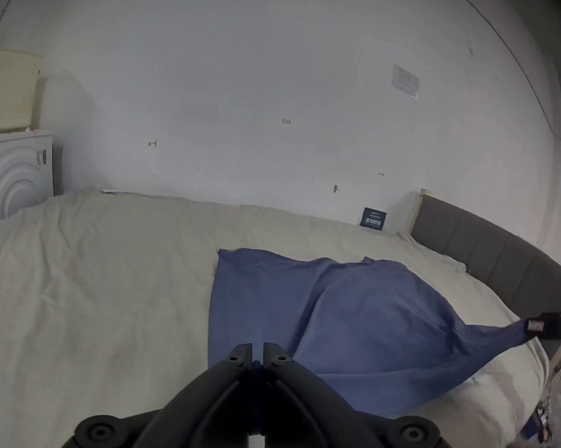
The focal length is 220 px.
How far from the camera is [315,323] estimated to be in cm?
34.8

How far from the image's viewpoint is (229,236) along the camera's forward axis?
0.629 metres

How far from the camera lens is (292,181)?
3.680 ft

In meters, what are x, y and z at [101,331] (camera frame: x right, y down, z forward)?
(-0.250, 0.146, 0.206)

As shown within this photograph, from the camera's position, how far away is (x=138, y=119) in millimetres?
868

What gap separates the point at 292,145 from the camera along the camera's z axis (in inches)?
41.89

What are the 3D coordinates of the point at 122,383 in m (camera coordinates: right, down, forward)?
(-0.178, 0.181, 0.156)

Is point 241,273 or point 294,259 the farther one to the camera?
point 294,259

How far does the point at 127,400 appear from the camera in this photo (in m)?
0.140

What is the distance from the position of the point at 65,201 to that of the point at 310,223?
1.095 metres

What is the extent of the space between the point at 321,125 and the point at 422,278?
2.778 ft

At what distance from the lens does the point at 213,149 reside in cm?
99.6

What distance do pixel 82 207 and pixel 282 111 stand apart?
0.982 m

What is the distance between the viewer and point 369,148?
1.140m

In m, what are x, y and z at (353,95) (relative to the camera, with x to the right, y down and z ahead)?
(0.406, -0.702, 1.027)

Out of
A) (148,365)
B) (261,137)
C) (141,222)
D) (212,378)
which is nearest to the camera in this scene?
(212,378)

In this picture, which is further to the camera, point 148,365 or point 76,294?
point 76,294

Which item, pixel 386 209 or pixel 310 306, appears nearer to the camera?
pixel 310 306

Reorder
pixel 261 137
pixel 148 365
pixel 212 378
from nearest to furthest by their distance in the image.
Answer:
pixel 212 378, pixel 148 365, pixel 261 137

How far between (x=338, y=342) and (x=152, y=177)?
1089 millimetres

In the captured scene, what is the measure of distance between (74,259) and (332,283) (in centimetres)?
59.2

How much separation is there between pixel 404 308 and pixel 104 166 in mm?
1411

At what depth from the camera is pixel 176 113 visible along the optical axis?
35.57 inches
